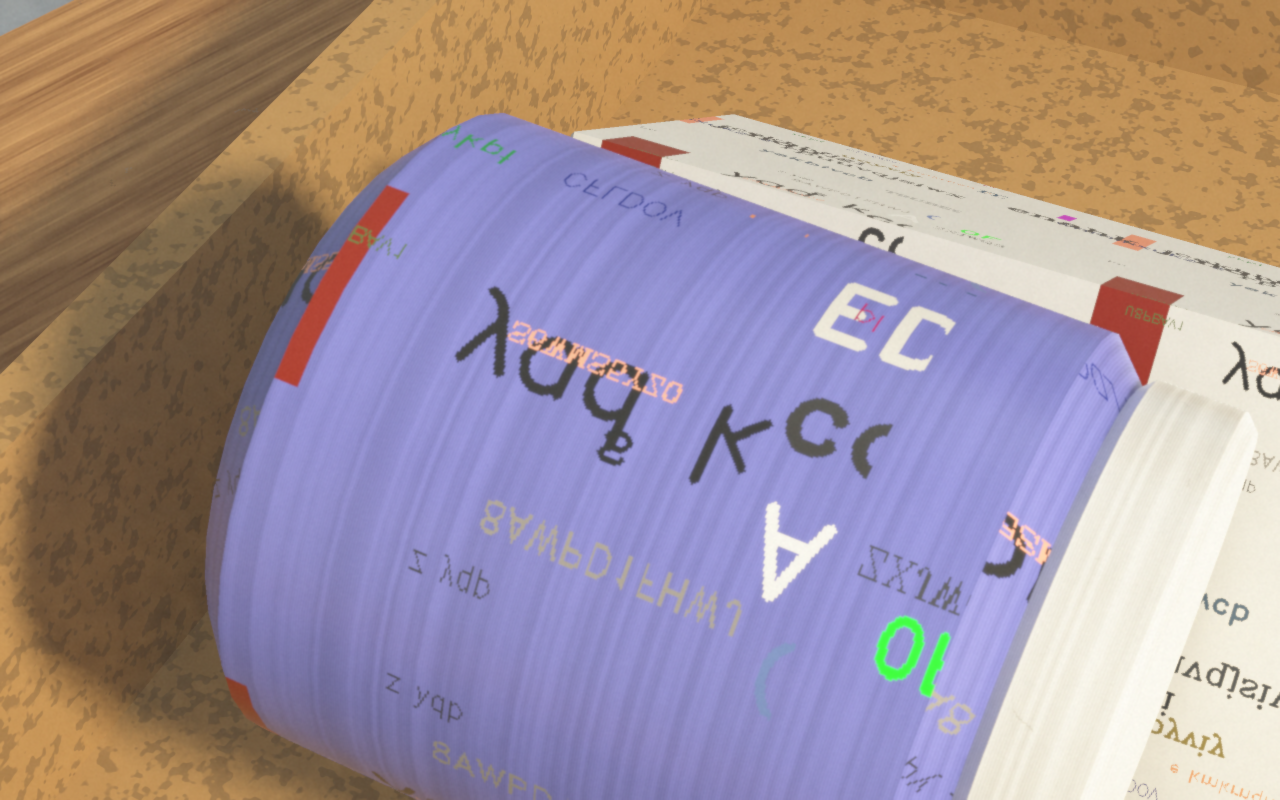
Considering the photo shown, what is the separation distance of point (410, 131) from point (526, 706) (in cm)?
18.6

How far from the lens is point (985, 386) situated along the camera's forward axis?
0.837ft

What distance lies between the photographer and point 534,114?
47.0 cm

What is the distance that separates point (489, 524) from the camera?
256 millimetres

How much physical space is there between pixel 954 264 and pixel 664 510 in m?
0.089

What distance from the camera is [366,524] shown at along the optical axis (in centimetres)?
26.1

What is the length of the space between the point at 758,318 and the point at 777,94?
0.853 feet

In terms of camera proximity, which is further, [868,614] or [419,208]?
[419,208]

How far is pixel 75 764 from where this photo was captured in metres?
0.380

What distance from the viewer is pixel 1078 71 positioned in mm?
518

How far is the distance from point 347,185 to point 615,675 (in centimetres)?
17.5

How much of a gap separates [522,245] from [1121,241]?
130 millimetres

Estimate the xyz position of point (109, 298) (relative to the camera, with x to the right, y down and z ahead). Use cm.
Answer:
(-8.4, -1.6, 35.8)

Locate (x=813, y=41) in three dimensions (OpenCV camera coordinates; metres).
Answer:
(0.040, -0.083, 0.528)

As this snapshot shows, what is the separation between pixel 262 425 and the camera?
0.265 metres

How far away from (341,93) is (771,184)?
0.315 feet

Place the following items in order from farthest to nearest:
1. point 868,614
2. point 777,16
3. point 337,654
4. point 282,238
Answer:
point 777,16 → point 282,238 → point 337,654 → point 868,614

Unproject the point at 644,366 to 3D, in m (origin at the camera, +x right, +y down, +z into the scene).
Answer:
(0.001, -0.004, 0.257)

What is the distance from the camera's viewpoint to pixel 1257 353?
1.012ft

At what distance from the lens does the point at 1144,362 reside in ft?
1.032

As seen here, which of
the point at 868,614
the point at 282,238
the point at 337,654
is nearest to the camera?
the point at 868,614

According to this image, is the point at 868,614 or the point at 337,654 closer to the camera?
the point at 868,614

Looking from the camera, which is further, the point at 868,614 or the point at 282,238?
the point at 282,238
